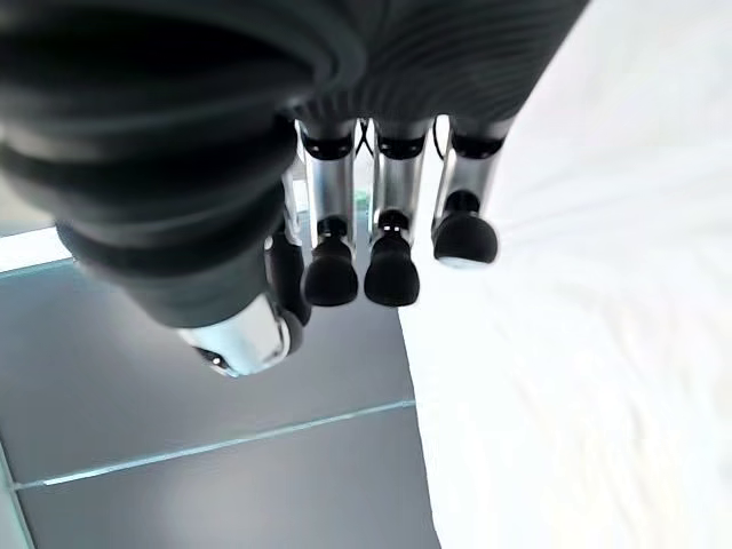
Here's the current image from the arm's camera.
The point at x=309, y=487 sits deeper in the scene than the point at x=456, y=74, by 99.8 cm.
For the point at x=380, y=399 versus the point at x=666, y=122, closer to the camera is the point at x=666, y=122.
Seen from the camera, the point at x=707, y=127 lies at a depth of 18.9 cm.
The point at x=90, y=320 sits 103.6 cm from the camera.
